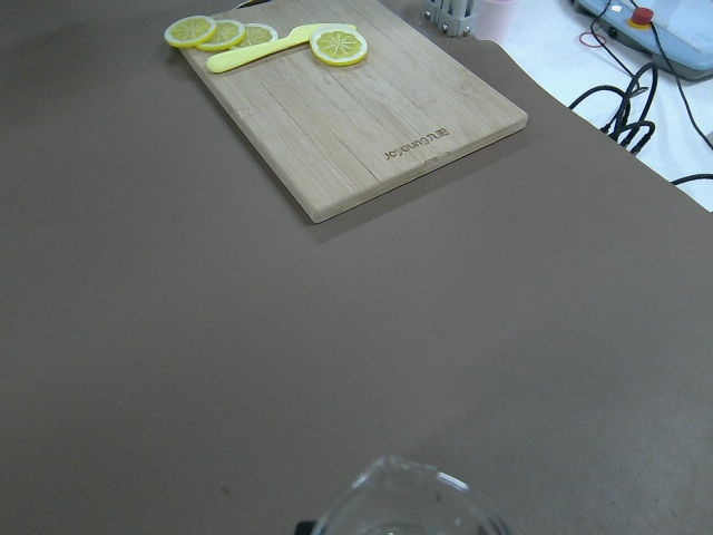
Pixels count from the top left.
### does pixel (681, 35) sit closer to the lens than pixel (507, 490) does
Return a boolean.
false

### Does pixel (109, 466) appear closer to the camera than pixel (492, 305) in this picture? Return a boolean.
true

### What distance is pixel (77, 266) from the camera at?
39.7 cm

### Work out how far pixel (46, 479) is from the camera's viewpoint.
30.4 cm

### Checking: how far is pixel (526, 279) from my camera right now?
40.0 cm

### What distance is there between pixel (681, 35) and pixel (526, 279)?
61.7 cm

